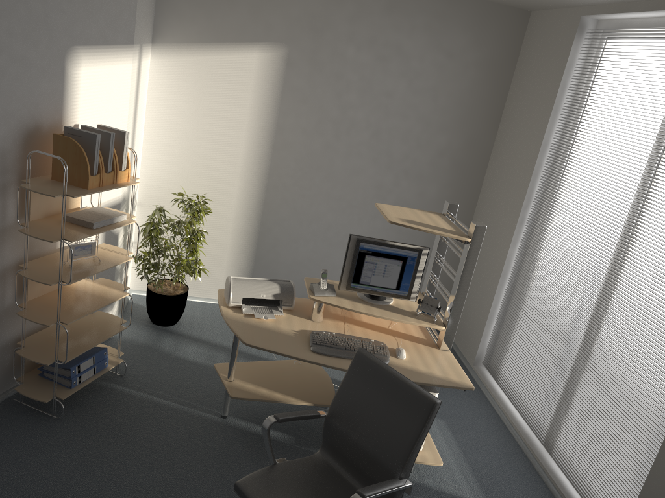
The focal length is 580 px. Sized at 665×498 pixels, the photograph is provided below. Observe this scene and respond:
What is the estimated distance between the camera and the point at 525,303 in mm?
4438

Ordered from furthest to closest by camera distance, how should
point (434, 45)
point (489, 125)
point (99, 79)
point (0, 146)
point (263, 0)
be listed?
point (489, 125), point (434, 45), point (263, 0), point (99, 79), point (0, 146)

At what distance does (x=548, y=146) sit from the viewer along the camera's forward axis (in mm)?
4402

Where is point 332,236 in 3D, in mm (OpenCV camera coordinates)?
(-3, -115, 5249)

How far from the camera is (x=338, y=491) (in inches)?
102

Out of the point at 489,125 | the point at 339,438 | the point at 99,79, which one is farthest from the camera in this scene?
the point at 489,125

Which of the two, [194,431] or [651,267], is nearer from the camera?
[651,267]

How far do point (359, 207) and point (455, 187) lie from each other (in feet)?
2.96

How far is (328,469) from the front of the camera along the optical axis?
2720 mm

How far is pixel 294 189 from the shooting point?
199 inches

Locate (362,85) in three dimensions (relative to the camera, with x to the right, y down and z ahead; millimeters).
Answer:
(253, -1370, 4830)

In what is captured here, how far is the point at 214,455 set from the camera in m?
3.38

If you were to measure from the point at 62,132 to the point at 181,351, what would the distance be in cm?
184

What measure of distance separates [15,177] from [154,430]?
5.45 ft

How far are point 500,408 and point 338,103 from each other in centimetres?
279

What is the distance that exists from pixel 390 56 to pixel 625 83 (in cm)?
182

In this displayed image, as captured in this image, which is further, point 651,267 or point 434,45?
point 434,45

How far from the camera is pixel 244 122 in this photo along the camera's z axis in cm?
479

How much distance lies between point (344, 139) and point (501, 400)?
2.50 meters

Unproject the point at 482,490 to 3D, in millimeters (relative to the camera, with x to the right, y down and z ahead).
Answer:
(923, 1492, 3551)

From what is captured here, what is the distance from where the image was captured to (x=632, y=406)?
323 cm

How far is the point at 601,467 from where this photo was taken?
11.1 ft
